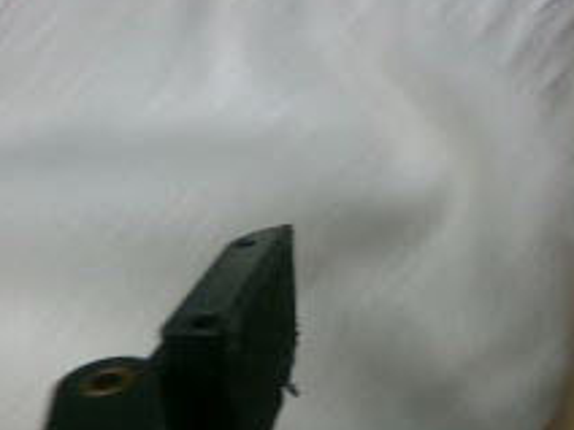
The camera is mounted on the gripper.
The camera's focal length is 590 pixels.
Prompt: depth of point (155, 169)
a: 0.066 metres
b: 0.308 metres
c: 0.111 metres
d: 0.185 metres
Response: d: 0.185 metres

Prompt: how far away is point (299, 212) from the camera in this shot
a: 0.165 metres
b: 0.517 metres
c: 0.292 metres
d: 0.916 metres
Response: a: 0.165 metres

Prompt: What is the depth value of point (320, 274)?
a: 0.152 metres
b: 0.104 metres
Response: a: 0.152 metres

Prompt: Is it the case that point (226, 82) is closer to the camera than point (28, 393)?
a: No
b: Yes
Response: a: No

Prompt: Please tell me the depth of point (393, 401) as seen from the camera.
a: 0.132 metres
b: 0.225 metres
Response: a: 0.132 metres

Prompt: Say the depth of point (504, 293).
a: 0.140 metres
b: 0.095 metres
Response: a: 0.140 metres

